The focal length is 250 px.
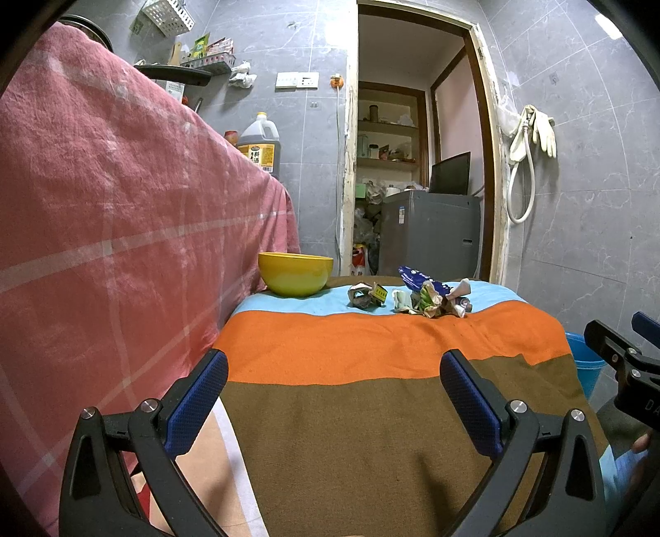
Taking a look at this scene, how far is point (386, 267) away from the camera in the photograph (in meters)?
1.625

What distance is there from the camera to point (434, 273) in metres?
1.341

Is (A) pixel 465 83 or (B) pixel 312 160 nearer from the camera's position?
(B) pixel 312 160

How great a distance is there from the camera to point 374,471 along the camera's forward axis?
11.0 centimetres

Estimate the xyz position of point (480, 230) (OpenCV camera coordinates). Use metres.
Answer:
(0.887, -0.288, 1.306)

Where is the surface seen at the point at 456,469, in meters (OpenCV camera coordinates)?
(0.072, 0.110, 0.102)

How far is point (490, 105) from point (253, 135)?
1.118 meters

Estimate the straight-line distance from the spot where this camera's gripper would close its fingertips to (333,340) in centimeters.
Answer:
14.0

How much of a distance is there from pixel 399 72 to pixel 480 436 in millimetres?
2704

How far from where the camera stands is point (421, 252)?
1.313 metres

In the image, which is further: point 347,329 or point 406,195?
point 406,195

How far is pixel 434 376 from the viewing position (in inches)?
8.01

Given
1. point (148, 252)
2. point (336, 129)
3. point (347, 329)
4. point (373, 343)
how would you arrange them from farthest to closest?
point (336, 129) → point (347, 329) → point (373, 343) → point (148, 252)

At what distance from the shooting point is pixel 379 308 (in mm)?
383

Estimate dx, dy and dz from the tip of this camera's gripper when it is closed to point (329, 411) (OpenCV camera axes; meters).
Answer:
(-0.002, 0.061, 0.034)

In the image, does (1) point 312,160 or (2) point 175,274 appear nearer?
(2) point 175,274

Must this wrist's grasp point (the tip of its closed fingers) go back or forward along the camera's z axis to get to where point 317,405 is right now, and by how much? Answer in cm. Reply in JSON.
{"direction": "forward", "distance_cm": 4.1}

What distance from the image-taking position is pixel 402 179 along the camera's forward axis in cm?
213.1

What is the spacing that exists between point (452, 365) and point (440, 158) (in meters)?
2.201

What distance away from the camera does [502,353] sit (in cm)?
22.1

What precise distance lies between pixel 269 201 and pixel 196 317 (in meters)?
0.365

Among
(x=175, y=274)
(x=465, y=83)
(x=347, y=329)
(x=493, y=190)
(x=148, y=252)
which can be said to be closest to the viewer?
(x=148, y=252)

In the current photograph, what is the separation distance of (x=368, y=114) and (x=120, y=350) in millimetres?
2483

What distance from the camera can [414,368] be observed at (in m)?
0.217

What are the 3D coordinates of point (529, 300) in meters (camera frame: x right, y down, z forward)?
(0.879, 0.099, 0.868)

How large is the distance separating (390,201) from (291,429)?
1.564 meters

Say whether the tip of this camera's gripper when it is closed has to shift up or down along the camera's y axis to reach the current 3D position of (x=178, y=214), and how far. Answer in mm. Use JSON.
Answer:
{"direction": "up", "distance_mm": 94}
